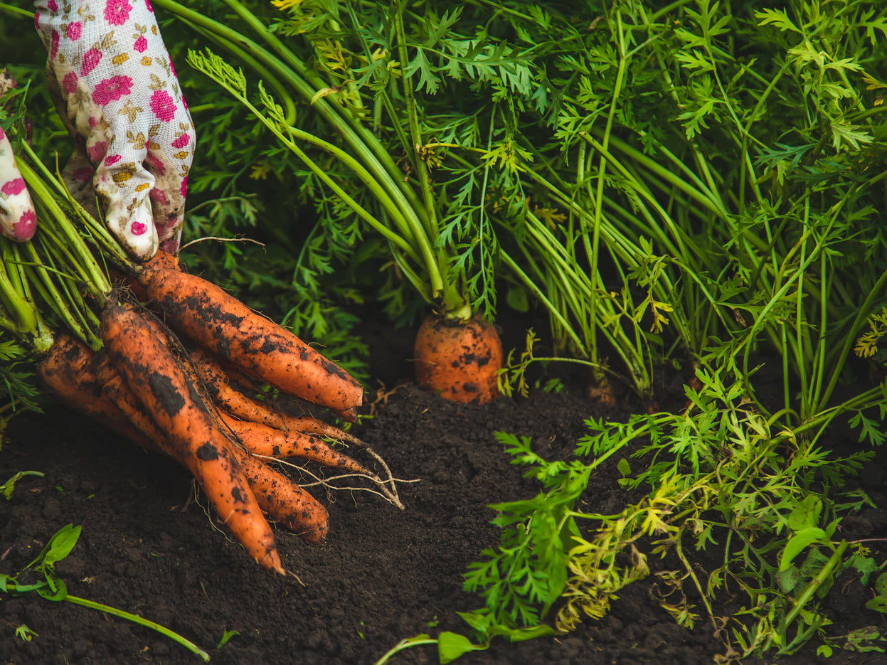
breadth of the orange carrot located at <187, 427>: 2.9 cm
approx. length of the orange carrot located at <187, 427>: 15.9 cm
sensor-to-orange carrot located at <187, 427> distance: 44.9 cm
